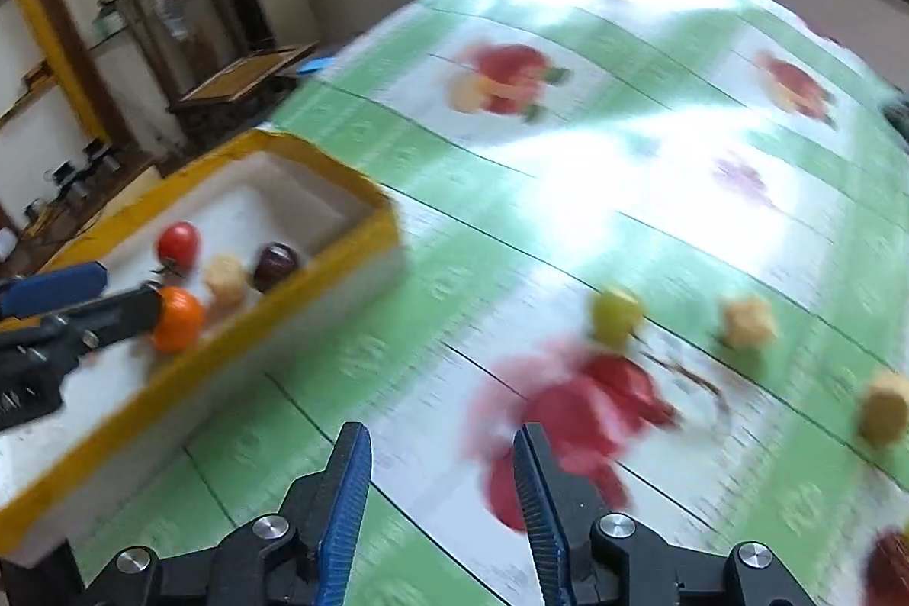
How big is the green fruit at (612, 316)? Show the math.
Real size: about 2.4 cm
Opposite edges: (589, 304), (636, 330)
Size in pixels = sqrt((636 - 589)^2 + (330 - 304)^2) = 54 px
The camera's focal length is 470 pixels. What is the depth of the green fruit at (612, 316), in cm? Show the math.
Distance = focal length * real size / size in pixels = 470 * 2.4 / 54 = 20.9 cm
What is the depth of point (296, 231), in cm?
28.4
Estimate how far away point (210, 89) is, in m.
1.346
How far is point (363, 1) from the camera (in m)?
1.562
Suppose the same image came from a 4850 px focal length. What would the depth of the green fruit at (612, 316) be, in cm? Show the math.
Distance = focal length * real size / size in pixels = 4850 * 2.4 / 54 = 215.6 cm
